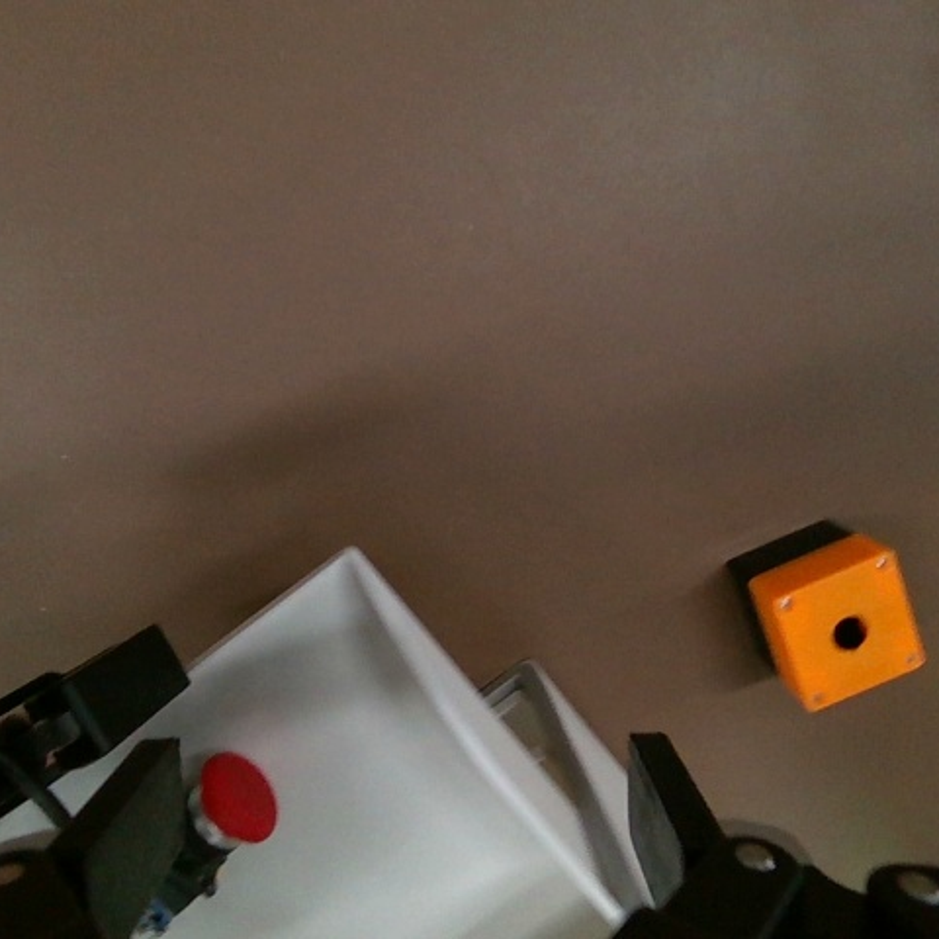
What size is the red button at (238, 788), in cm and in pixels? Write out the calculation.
Real span: about 3.5 cm
Edge pixels: (238, 756), (238, 838)
Span in the image = 838 - 756 = 82 px
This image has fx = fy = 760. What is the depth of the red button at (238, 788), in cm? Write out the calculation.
Distance = focal length * real span / span in the image = 760 * 3.5 / 82 = 32.4 cm
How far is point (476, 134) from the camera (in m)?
0.406
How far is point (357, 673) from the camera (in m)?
0.341
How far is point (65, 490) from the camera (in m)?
0.434
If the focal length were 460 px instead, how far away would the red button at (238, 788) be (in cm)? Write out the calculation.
Distance = focal length * real span / span in the image = 460 * 3.5 / 82 = 19.6 cm
